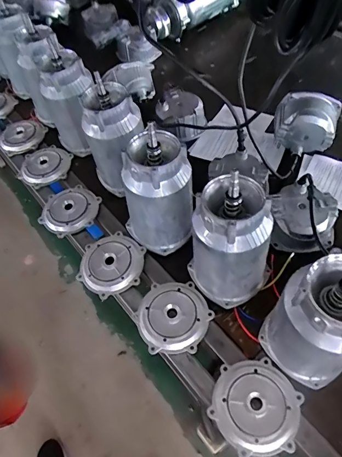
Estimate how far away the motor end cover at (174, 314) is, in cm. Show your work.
Edges: (135, 317), (214, 317)
Actual size ≈ 13.8 cm
Size in pixels = 214 - 135 = 79 px
Focal length ≈ 350 px
Distance from the camera = focal length · actual size / size in pixels = 350 · 13.8 / 79 = 61.1 cm
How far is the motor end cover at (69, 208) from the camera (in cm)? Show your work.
Edges: (85, 188), (56, 234)
Actual size ≈ 12.4 cm
Size in pixels = √((85 - 56)² + (234 - 188)²) = 54 px
Distance from the camera = focal length · actual size / size in pixels = 350 · 12.4 / 54 = 80.4 cm
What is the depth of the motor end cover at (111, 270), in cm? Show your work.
Edges: (79, 267), (143, 267)
Actual size ≈ 12.6 cm
Size in pixels = 143 - 79 = 64 px
Distance from the camera = focal length · actual size / size in pixels = 350 · 12.6 / 64 = 68.9 cm
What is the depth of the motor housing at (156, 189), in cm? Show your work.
Edges: (153, 122), (157, 253)
Actual size ≈ 23.6 cm
Size in pixels = √((157 - 153)² + (253 - 122)²) = 131 px
Distance from the camera = focal length · actual size / size in pixels = 350 · 23.6 / 131 = 63.1 cm
